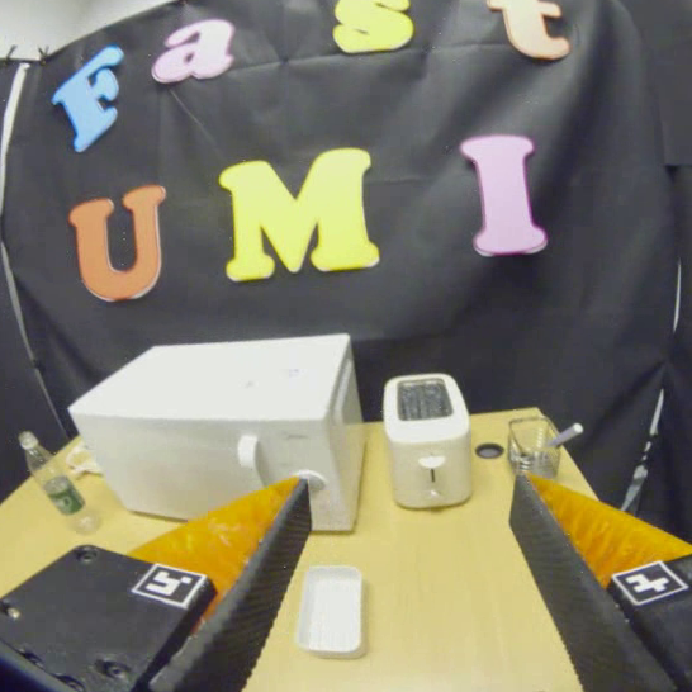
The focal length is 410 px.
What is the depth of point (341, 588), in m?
0.402
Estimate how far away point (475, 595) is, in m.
0.386
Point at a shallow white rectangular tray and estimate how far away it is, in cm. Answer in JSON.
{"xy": [331, 610], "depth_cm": 36.5}
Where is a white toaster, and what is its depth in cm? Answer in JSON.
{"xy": [426, 439], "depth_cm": 53.0}
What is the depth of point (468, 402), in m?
0.949
